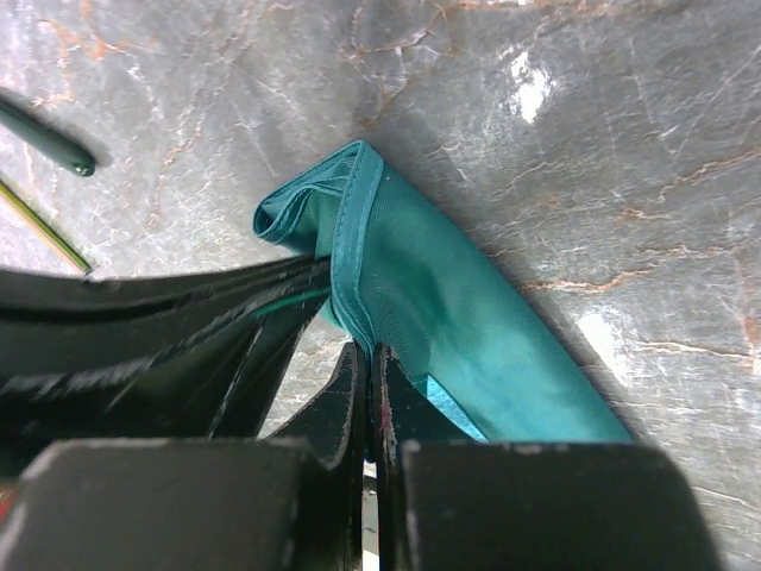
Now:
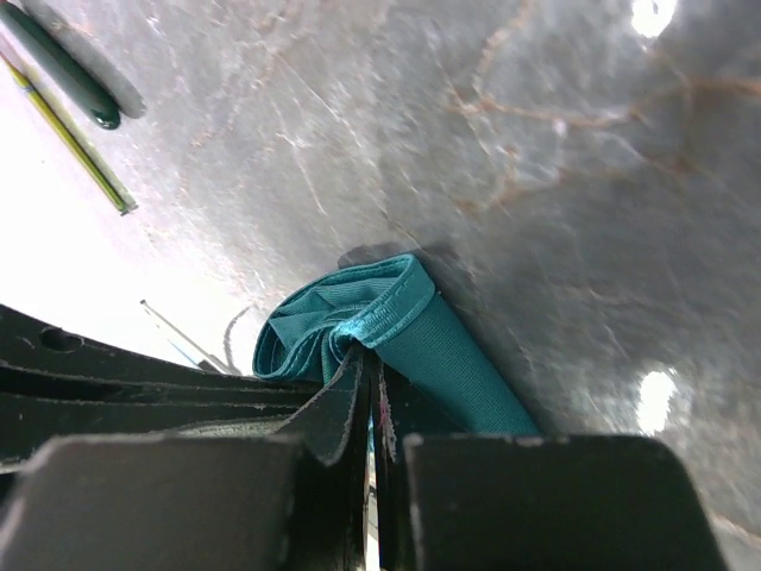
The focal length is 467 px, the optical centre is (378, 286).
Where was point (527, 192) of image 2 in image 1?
[394, 97]
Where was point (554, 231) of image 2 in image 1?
[414, 116]
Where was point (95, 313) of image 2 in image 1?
hidden
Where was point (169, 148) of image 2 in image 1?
[141, 178]
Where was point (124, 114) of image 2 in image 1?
[96, 165]
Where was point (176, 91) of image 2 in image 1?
[151, 121]
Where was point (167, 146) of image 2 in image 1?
[139, 177]
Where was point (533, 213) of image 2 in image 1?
[400, 109]
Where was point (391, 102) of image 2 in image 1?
[309, 70]
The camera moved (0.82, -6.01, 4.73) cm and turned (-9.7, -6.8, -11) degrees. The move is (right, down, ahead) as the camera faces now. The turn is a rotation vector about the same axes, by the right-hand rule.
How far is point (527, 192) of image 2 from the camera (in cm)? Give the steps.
Match in image 1: (394, 97)
Lens distortion: small
With the camera's turn undone = (394, 97) rotated by (9.7, 6.8, 11) degrees = (502, 7)
Parallax in y = 7 - 192 = -185 px
Pixels from centre = 7 - 286 = -279 px
Depth = (focal length * move down - pixels from centre * move ahead) / parallax = (467 * (-6.01) - (-279) * 4.73) / (-185) = (-2806.67 - (-1319.67)) / (-185) = -1487 / (-185) = 8.0 cm
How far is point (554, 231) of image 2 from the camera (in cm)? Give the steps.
Match in image 1: (414, 116)
Lens distortion: small
With the camera's turn undone = (414, 116) rotated by (9.7, 6.8, 11) degrees = (519, 32)
Parallax in y = 32 - 231 = -199 px
Pixels from centre = 32 - 286 = -254 px
Depth = (focal length * move down - pixels from centre * move ahead) / parallax = (467 * (-6.01) - (-254) * 4.73) / (-199) = (-2806.67 - (-1201.42)) / (-199) = -1605.25 / (-199) = 8.1 cm
